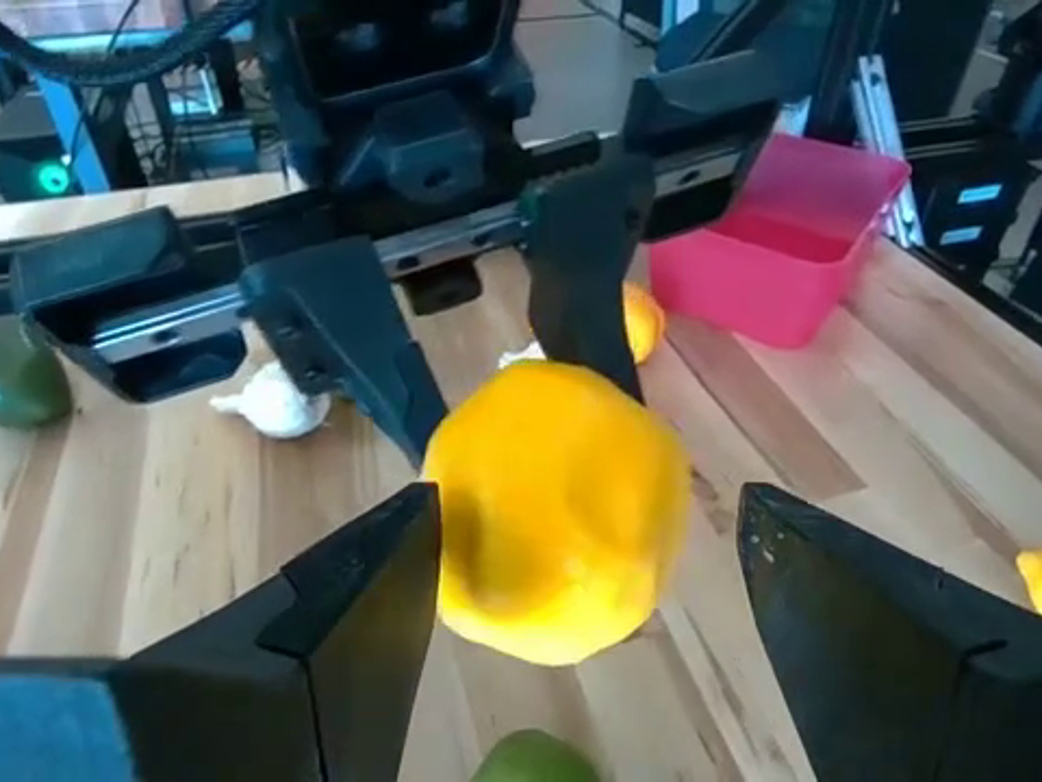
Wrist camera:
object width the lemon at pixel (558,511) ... 4.5 centimetres
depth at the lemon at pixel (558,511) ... 10.9 centimetres
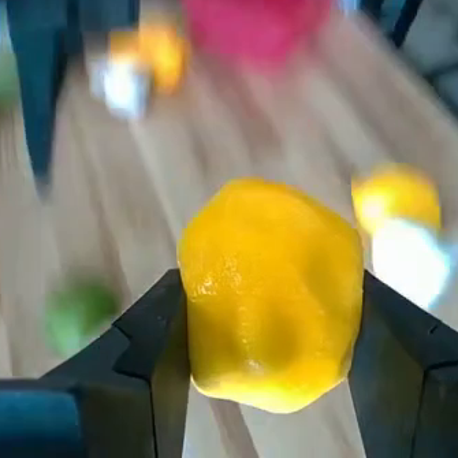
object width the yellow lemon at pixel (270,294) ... 3.6 centimetres
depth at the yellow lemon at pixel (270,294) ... 8.7 centimetres
